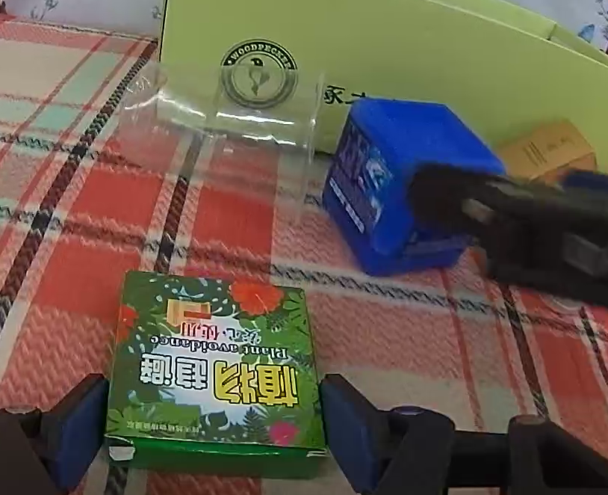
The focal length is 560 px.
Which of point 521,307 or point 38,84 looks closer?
point 521,307

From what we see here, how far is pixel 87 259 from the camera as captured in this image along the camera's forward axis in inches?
7.62

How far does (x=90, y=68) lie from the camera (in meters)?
0.30

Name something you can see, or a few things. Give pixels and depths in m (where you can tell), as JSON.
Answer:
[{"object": "flat green leaf-print box", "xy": [217, 371], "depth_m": 0.142}, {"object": "light green box", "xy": [410, 59], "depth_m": 0.245}, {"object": "clear plastic cup", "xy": [223, 111]}]

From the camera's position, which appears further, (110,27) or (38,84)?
(110,27)

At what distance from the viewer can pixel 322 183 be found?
27.0 cm

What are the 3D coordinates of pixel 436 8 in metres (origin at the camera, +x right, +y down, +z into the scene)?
(0.063, -0.106, 0.230)

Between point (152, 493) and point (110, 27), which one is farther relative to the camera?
point (110, 27)

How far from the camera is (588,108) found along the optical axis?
0.860 feet

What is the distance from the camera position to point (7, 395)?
0.472 feet

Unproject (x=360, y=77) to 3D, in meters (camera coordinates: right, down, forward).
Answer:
(0.028, -0.079, 0.251)

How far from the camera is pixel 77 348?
0.17 metres

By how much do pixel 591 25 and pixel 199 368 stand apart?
1.371 feet

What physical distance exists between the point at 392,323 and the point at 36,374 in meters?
0.13

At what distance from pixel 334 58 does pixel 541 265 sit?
0.15 m

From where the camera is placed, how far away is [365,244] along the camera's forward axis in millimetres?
225

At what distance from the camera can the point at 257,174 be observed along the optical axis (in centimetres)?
26.0

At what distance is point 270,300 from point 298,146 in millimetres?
128
